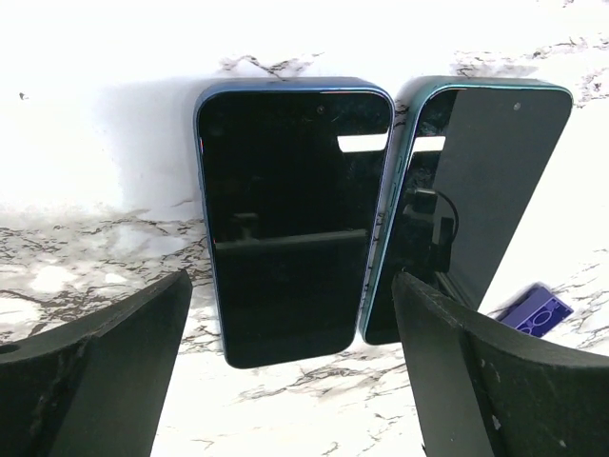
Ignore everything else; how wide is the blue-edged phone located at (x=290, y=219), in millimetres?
Probably around 68 mm.

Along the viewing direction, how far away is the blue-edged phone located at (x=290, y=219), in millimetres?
It's 150 mm away.

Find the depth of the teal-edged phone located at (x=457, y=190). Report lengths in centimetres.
16.3 cm or so.

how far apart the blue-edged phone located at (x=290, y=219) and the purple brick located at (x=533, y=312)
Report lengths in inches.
About 6.8 in, straight-line.

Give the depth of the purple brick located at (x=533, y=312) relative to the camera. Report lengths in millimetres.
Estimated at 226 mm.

